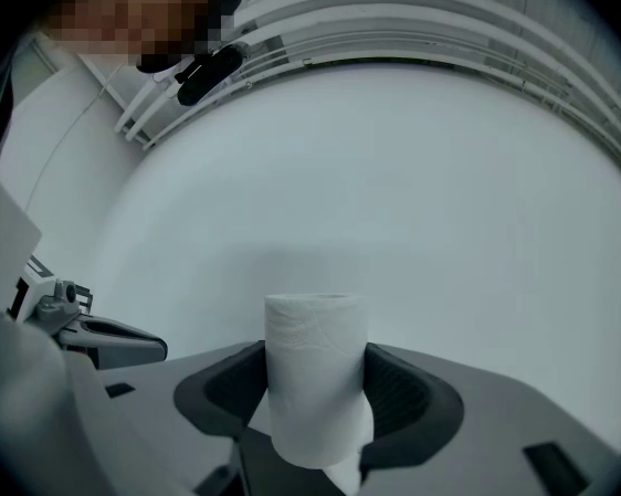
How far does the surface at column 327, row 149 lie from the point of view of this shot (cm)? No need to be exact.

about 35 cm

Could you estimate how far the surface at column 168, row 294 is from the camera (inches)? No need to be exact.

about 12 in

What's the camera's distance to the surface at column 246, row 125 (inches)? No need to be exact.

about 23 in

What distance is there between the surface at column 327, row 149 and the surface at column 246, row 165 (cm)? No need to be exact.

about 22 cm

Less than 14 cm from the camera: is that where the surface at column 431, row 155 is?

no

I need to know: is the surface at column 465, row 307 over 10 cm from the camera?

yes

